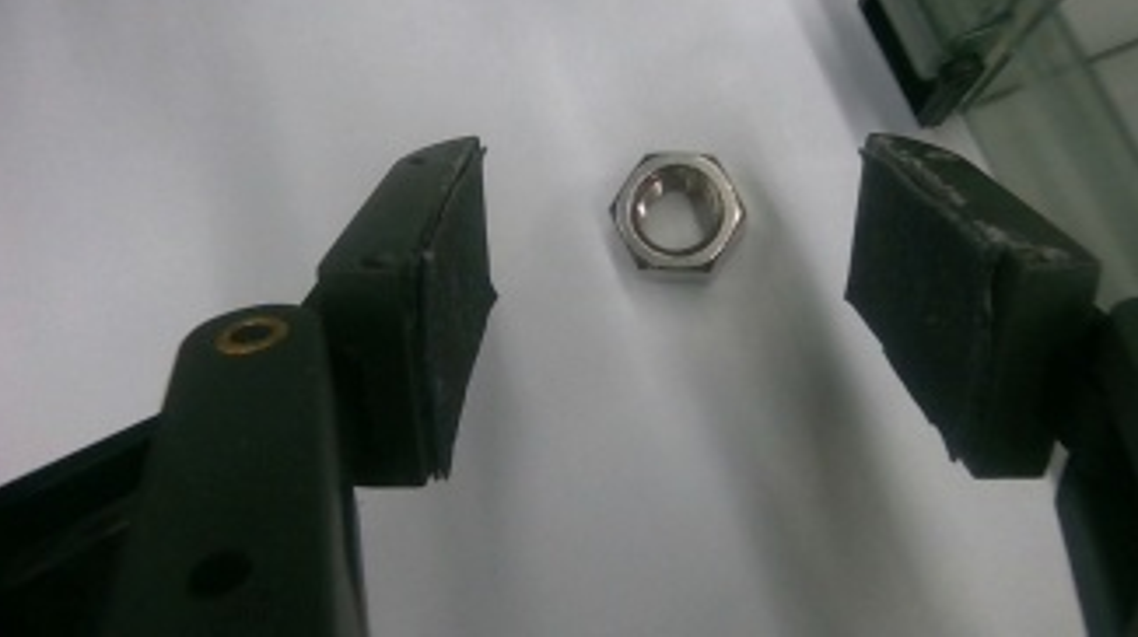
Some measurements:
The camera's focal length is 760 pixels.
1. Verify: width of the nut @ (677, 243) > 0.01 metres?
yes
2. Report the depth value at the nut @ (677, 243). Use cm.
I'd estimate 14 centimetres.
